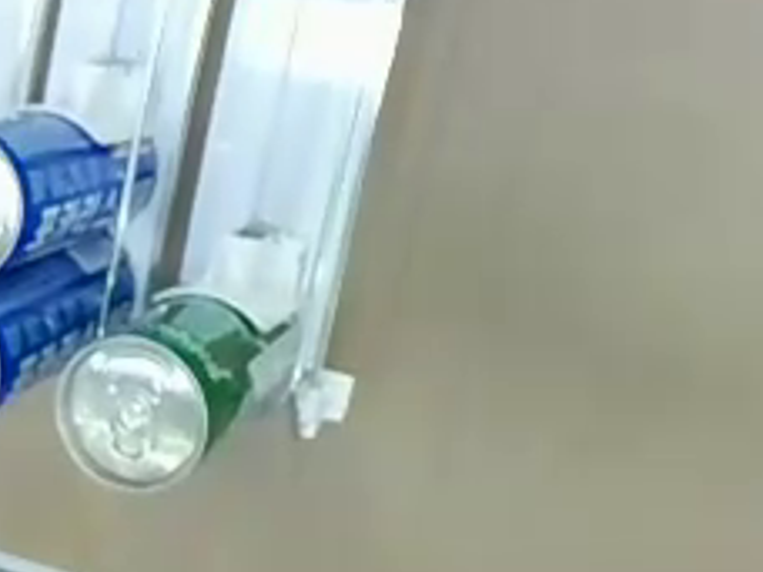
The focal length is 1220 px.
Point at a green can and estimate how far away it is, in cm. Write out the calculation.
Pixel: (155, 389)
Edge pixels: (104, 336), (218, 440)
Size in the image = √((218 − 104)² + (440 − 336)²) = 154 px
Real size ≈ 4.9 cm
Distance from the camera = focal length × real size ÷ size in the image = 1220 × 4.9 ÷ 154 = 38.8 cm
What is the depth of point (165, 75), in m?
0.49
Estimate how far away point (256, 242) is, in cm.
47.9
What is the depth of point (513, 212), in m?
0.49
